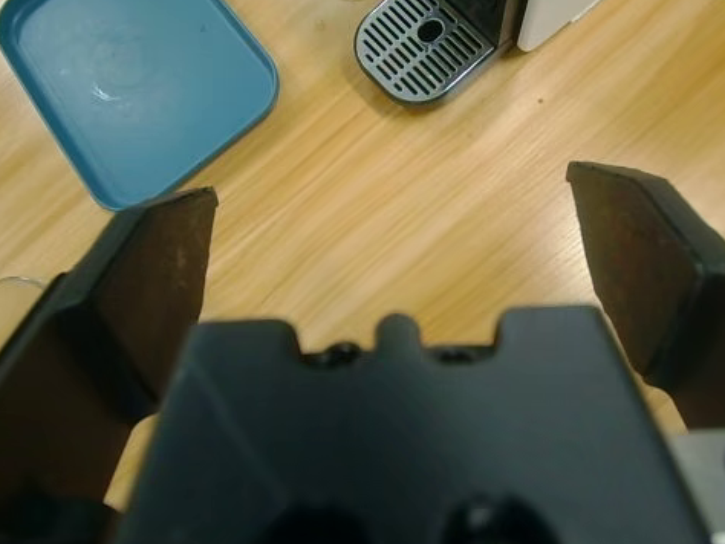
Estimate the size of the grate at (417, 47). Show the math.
Actual size ≈ 8.0 cm
Edge pixels: (376, 8), (455, 83)
Size in the image = √((455 − 376)² + (83 − 8)²) = 109 px
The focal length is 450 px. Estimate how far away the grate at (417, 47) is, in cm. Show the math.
Distance from the camera = focal length × actual size / size in the image = 450 × 8.0 / 109 = 33.0 cm
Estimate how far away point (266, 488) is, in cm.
4.3
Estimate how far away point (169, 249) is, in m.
0.10
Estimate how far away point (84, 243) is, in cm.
34.6
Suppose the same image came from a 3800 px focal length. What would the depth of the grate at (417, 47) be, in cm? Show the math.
Distance from the camera = focal length × actual size / size in the image = 3800 × 8.0 / 109 = 278.9 cm
